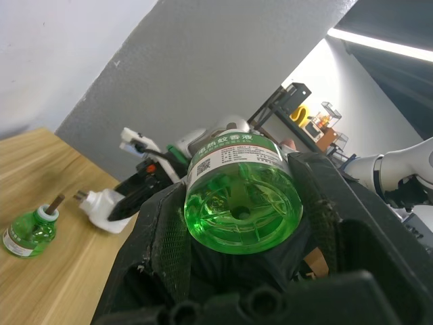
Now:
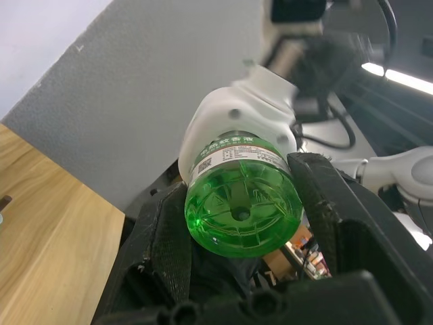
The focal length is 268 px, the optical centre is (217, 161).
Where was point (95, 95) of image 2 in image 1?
[131, 104]
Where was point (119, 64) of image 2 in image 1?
[152, 75]
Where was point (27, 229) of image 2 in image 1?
[77, 224]
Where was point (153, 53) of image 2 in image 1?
[182, 62]
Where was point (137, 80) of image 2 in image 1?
[169, 89]
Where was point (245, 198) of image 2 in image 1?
moved
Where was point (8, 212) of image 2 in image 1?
[62, 210]
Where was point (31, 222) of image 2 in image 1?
[80, 218]
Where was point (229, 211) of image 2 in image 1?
moved
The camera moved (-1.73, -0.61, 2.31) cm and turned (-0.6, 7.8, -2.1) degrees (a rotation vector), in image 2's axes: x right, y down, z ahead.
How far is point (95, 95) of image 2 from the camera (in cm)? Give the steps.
Same point in image 1: (131, 104)
Lens distortion: small
Without the rotation = (131, 104) rotated by (0.6, -7.8, 2.1) degrees = (91, 94)
Disparity in x = 91 − 95 = -4 px, too small to triangulate
Estimated depth ≈ 66.1 cm
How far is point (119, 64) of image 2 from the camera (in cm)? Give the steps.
Same point in image 1: (152, 75)
Lens distortion: small
Without the rotation = (152, 75) rotated by (0.6, -7.8, 2.1) degrees = (115, 65)
Disparity in x = 115 − 119 = -4 px, too small to triangulate
Estimated depth ≈ 64.9 cm
